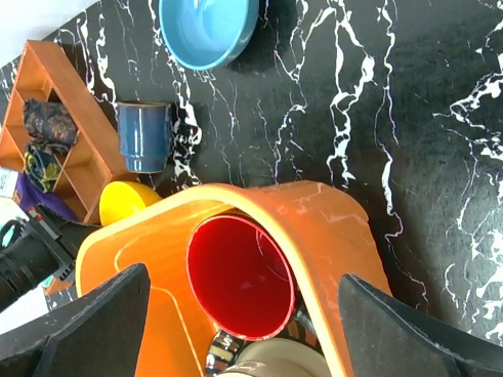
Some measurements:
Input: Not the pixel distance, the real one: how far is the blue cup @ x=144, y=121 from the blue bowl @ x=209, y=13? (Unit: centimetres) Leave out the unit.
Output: 13.5
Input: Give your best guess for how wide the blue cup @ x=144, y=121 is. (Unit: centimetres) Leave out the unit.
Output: 6.1
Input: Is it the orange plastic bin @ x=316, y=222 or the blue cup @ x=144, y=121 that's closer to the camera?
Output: orange plastic bin
